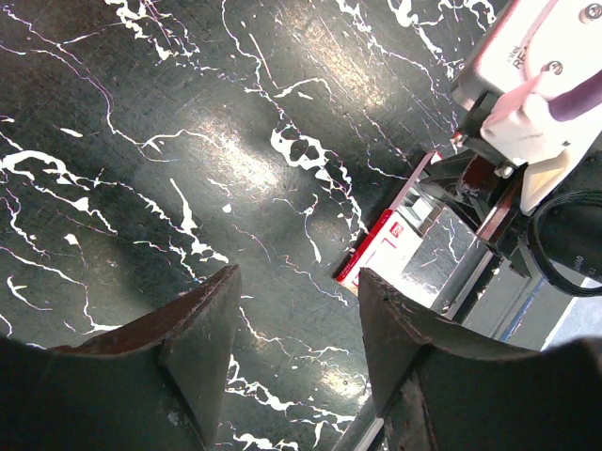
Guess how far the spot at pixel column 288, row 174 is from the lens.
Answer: roughly 9.9in
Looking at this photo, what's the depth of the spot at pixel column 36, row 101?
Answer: roughly 7.5in
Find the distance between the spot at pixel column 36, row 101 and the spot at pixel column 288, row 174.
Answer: roughly 5.8in
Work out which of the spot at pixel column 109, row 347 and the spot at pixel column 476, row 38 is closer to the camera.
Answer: the spot at pixel column 109, row 347
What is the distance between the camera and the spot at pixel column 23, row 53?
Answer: roughly 7.3in
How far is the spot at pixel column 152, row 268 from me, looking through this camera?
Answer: roughly 9.0in
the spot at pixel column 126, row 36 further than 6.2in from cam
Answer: yep
